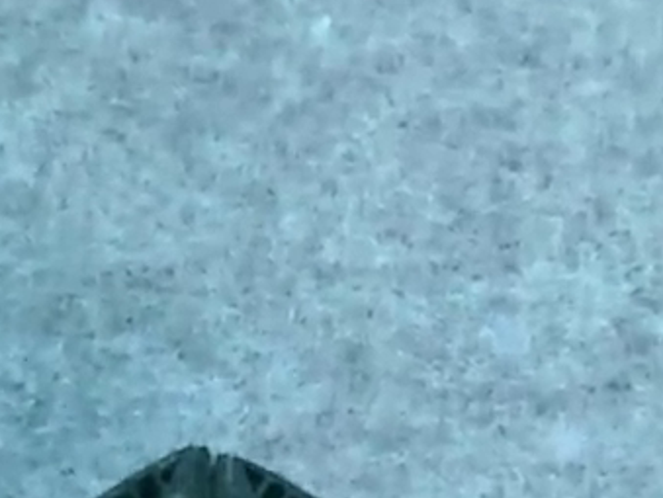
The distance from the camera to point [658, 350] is 14.2 centimetres.
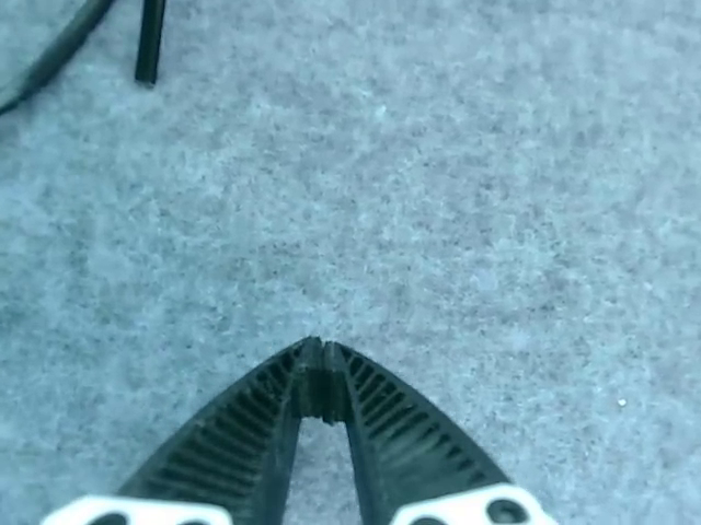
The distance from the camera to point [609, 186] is 14.8 centimetres.
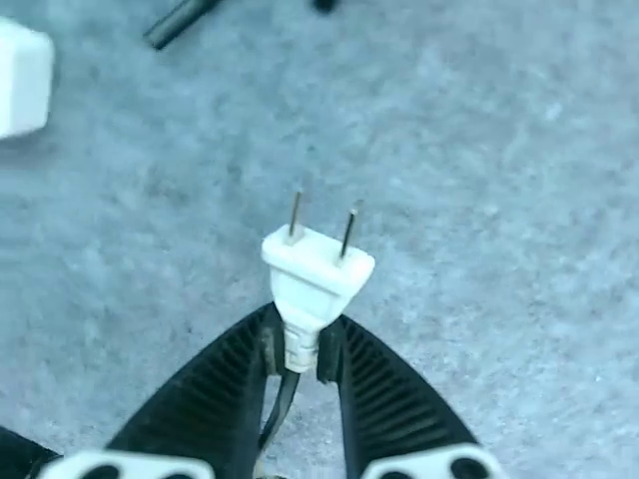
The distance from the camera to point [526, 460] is 21.7 centimetres.
